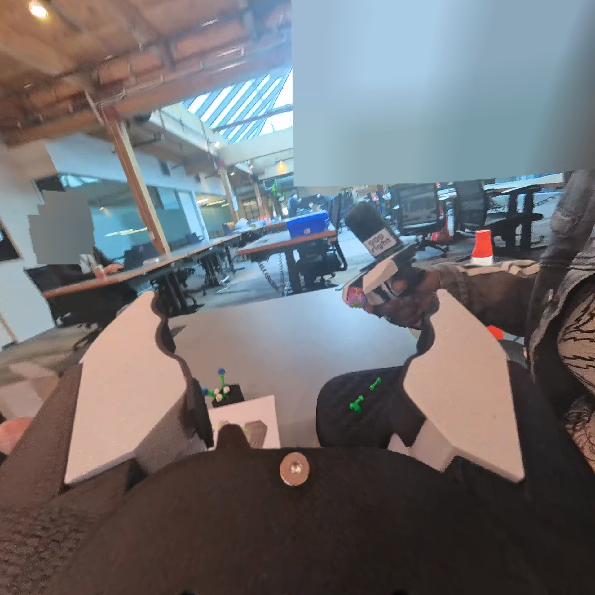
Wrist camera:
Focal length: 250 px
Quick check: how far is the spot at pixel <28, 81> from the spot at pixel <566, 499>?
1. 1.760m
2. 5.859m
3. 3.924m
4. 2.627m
2
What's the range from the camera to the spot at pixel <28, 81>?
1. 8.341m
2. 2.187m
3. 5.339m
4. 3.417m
4
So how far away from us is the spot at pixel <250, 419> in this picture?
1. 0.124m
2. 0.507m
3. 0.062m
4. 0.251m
4
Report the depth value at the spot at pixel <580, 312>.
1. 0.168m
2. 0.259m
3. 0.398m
1
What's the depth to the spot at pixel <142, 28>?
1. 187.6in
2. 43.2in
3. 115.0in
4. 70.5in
3
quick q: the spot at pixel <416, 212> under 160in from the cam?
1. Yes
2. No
1
